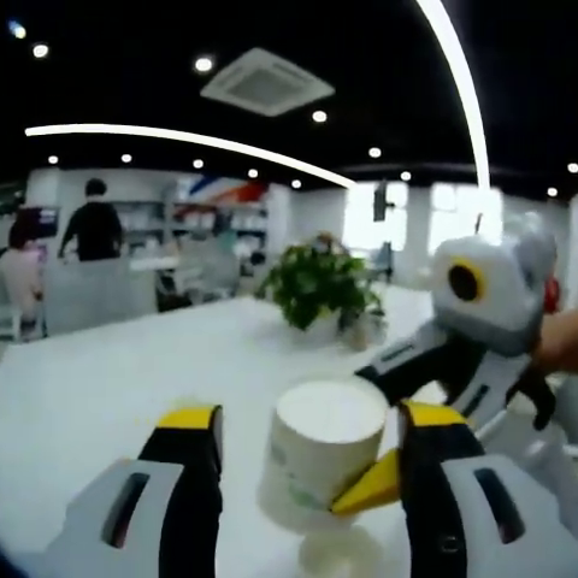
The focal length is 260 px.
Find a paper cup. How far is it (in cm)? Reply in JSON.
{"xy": [329, 420], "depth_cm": 9.6}
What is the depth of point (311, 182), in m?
6.325
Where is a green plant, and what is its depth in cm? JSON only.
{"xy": [316, 282], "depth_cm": 73.3}
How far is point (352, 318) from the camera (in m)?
0.818
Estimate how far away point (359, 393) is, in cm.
11.5
